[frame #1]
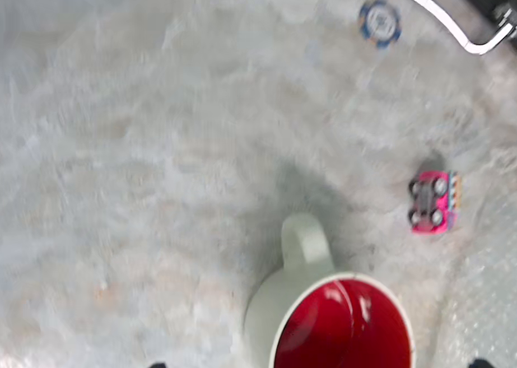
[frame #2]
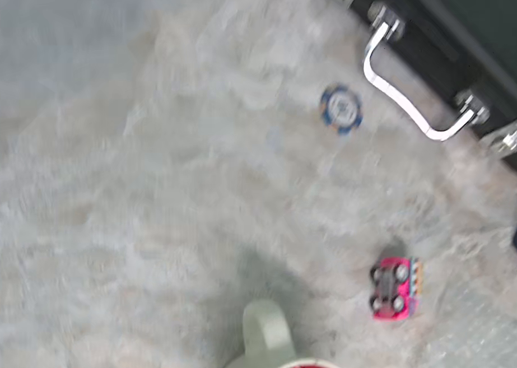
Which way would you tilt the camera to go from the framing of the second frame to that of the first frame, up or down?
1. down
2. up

1

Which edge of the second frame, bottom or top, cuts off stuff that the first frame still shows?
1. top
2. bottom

2

